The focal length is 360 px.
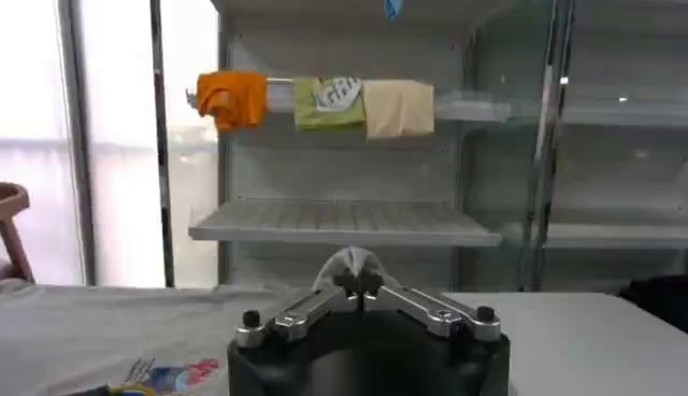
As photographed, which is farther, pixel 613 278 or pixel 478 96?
pixel 613 278

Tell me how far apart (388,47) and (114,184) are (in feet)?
4.351

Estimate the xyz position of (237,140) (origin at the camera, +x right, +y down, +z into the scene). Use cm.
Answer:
(-41.7, -24.1, 133.5)

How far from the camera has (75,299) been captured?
0.433 m

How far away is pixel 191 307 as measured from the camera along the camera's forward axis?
0.428 meters

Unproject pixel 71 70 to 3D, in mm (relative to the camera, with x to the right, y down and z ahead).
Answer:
(-1182, -572, 1503)

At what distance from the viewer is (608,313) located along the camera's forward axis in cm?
45.1

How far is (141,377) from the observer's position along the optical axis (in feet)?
0.998

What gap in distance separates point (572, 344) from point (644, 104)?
1.489 m

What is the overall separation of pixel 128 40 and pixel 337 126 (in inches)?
45.20

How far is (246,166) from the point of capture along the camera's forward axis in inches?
53.36

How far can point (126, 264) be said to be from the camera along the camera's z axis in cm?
165.2

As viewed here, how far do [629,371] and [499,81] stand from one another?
0.963 metres

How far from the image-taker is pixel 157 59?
82.3 centimetres

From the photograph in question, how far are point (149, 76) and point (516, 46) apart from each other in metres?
1.422

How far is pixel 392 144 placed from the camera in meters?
1.359

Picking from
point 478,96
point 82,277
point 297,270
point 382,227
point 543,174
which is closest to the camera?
point 543,174

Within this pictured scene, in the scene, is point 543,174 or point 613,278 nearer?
point 543,174

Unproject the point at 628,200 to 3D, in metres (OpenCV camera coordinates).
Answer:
(1.139, -0.017, 1.431)

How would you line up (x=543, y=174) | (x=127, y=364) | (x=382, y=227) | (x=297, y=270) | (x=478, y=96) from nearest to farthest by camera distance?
(x=127, y=364) → (x=543, y=174) → (x=382, y=227) → (x=478, y=96) → (x=297, y=270)

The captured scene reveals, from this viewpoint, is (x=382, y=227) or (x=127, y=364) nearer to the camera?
(x=127, y=364)

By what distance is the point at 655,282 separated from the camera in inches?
49.19

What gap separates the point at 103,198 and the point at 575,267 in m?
2.061
